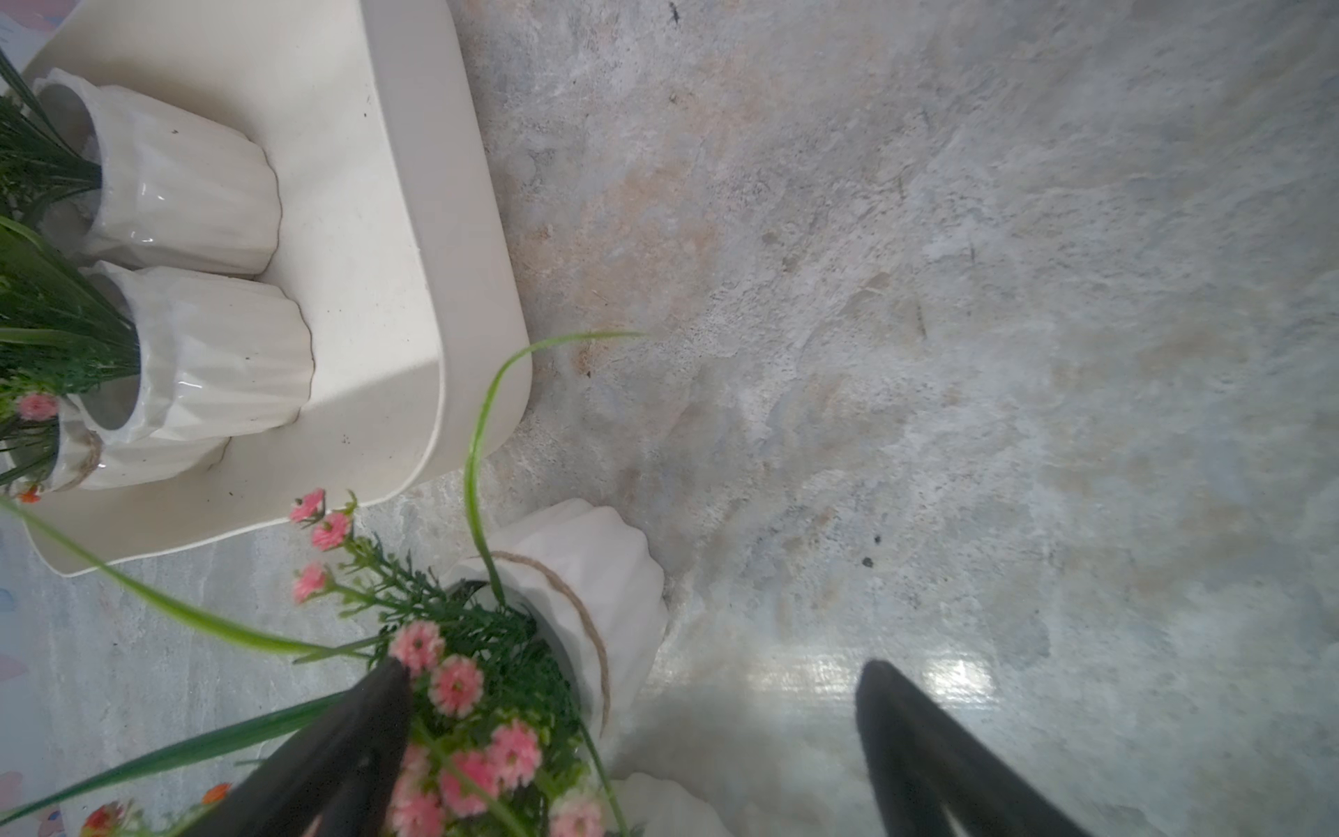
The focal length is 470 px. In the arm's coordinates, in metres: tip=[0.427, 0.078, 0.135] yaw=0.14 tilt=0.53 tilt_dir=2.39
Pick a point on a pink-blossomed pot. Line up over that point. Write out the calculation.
Pink-blossomed pot: pixel (588, 550)
Going straight down, the gripper lands at: (741, 519)
Error right in the picture ≈ -0.054 m
Error up in the picture ≈ -0.005 m
Picture right, in the arm's axes = (cos(yaw), sin(yaw)) = (cos(0.14), sin(0.14)) = (0.990, 0.140)
Picture up, in the arm's axes = (-sin(yaw), cos(yaw)) = (-0.140, 0.990)
Move = error right * picture right + error up * picture up = -0.054 * (0.990, 0.140) + (-0.005) * (-0.140, 0.990) = (-0.053, -0.013) m
Goal = tip + move = (0.427, 0.078) + (-0.053, -0.013) = (0.374, 0.065) m
Length of the move = sqrt((-0.053)^2 + (-0.013)^2) = 0.055 m
Lined up to begin with (within 0.02 m)? 0.055 >= 0.02, so no
